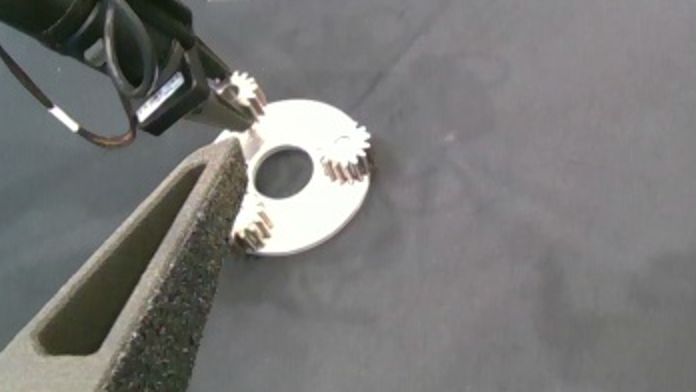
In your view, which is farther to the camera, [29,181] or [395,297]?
[29,181]

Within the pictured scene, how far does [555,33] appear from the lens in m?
0.546

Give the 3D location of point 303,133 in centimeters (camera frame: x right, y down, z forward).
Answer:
(-3.4, -5.1, 53.9)

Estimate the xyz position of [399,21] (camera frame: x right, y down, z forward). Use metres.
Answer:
(0.048, -0.159, 0.588)

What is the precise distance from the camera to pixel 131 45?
1.267ft

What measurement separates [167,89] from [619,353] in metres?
0.335

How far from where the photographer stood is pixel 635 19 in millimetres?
535

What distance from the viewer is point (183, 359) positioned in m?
0.099

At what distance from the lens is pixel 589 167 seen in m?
0.479

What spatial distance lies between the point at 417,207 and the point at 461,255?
0.053 metres

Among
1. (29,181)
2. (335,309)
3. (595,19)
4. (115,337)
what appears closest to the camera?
(115,337)

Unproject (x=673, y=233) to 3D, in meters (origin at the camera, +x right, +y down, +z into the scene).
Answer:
(0.234, 0.027, 0.440)

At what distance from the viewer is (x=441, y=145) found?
51.7 centimetres

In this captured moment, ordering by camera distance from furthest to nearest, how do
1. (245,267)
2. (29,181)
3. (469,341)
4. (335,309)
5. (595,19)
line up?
1. (29,181)
2. (595,19)
3. (245,267)
4. (335,309)
5. (469,341)

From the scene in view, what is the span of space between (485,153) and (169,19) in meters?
0.247

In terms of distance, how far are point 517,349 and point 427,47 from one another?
0.908 feet

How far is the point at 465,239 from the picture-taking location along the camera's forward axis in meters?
0.473

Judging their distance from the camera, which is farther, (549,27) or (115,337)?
(549,27)

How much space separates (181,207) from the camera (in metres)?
0.110

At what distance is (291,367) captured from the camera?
456mm

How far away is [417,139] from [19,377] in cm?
45.9

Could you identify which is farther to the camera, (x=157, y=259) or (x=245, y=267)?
(x=245, y=267)

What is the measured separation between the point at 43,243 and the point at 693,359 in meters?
0.494
